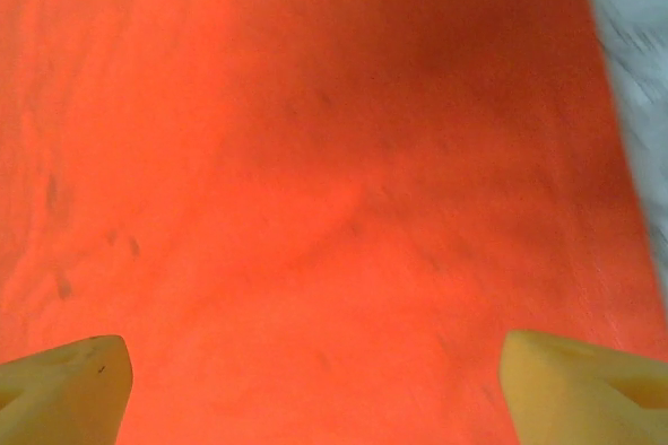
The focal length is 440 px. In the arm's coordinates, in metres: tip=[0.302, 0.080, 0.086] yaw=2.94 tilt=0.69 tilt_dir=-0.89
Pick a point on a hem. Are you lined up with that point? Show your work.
Hem: pixel (606, 141)
Spot straight below the gripper: (425, 282)
Error right in the picture ≈ 0.053 m
Error up in the picture ≈ 0.047 m
Picture right, in the arm's axes = (cos(yaw), sin(yaw)) = (cos(2.94), sin(2.94)) = (-0.980, 0.200)
Picture up, in the arm's axes = (-sin(yaw), cos(yaw)) = (-0.200, -0.980)
Move = error right · picture right + error up · picture up = 0.053 · (-0.980, 0.200) + 0.047 · (-0.200, -0.980) = (-0.061, -0.035) m
Goal = tip + move = (0.302, 0.080) + (-0.061, -0.035) = (0.241, 0.045) m
Length of the move = √((-0.061)² + (-0.035)²) = 0.070 m
Lined up (within 0.02 m)? 0.070 ≥ 0.02, so no
